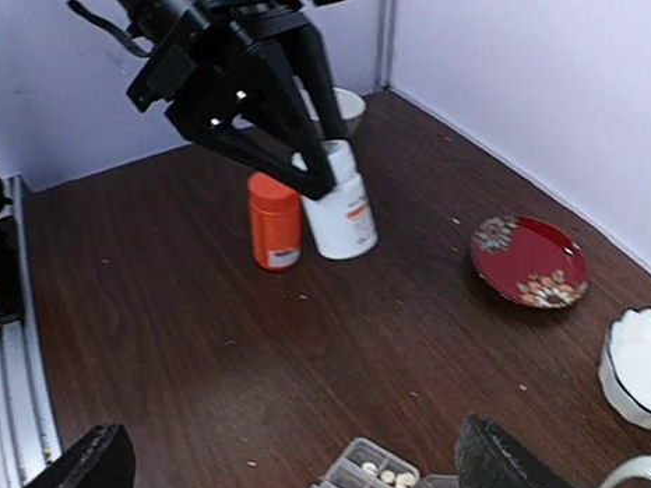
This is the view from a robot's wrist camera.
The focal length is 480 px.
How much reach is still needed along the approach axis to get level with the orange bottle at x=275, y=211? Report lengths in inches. 14.8 in
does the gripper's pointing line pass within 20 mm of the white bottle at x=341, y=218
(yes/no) No
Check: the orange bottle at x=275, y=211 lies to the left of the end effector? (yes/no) Yes
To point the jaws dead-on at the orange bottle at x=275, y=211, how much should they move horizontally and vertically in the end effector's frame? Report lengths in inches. 0.6 in to the left; 4.7 in down
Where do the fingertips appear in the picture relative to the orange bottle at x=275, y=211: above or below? Below
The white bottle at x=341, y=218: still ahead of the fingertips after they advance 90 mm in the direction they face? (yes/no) Yes
